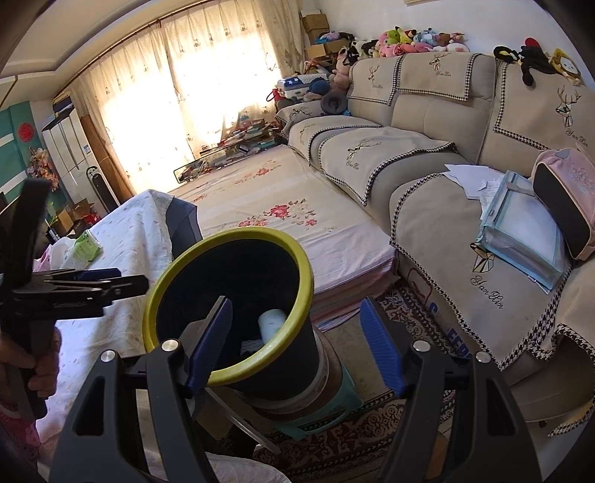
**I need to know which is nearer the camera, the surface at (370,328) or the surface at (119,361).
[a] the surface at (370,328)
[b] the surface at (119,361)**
b

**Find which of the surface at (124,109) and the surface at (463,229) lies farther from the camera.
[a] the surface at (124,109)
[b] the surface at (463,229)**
a

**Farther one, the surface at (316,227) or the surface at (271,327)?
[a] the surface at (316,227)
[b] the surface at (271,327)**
a

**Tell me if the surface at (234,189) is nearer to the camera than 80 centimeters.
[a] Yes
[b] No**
b

